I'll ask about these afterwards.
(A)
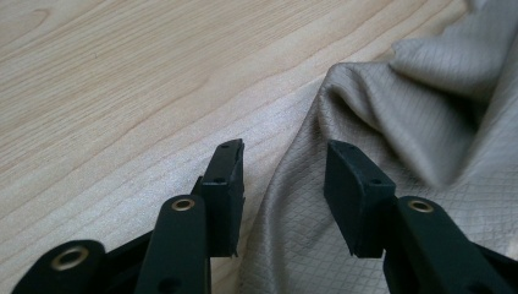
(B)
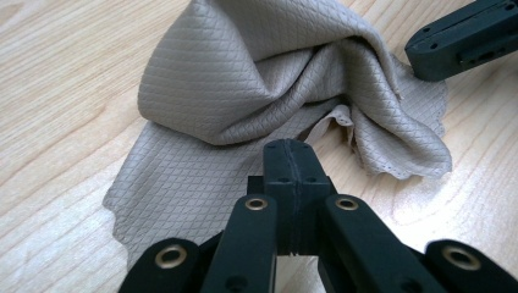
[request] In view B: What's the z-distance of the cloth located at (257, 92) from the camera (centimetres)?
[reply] 9.9 cm
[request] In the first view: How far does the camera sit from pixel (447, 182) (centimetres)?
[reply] 9.4 cm
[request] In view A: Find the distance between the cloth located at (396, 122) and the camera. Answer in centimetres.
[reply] 10.1 cm
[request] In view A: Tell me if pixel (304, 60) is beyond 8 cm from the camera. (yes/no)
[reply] yes
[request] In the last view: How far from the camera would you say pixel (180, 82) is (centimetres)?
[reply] 9.5 cm
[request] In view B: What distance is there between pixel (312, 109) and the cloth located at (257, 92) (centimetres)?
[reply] 3.7 cm
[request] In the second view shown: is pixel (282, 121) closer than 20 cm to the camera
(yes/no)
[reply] yes
